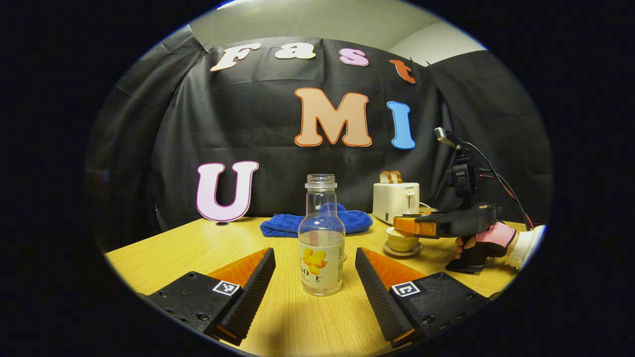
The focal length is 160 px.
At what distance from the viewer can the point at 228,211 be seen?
545 mm

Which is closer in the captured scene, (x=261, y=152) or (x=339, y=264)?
(x=339, y=264)

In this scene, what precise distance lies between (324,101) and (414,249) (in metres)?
0.693

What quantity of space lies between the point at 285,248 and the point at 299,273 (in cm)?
11.9

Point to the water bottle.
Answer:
[321,238]

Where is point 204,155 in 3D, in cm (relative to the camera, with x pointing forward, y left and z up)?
(58.2, 51.2, 13.8)

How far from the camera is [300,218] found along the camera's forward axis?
0.524 meters

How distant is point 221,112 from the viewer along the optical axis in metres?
0.581

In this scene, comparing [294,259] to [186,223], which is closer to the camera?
[294,259]

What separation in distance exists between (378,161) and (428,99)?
65.6 centimetres

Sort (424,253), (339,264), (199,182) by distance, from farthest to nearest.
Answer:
(199,182)
(424,253)
(339,264)

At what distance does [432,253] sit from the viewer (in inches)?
9.38

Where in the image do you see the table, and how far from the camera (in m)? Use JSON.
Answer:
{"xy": [198, 243], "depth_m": 0.306}

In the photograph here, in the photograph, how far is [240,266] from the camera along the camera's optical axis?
0.102m

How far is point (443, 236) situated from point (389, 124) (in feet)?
2.201

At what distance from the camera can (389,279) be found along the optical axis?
8.3cm

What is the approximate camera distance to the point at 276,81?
1.950ft

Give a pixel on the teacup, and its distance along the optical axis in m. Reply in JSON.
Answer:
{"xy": [401, 242], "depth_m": 0.249}

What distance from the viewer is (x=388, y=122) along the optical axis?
0.668 meters

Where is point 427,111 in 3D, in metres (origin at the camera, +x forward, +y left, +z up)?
(0.684, -0.667, 0.485)
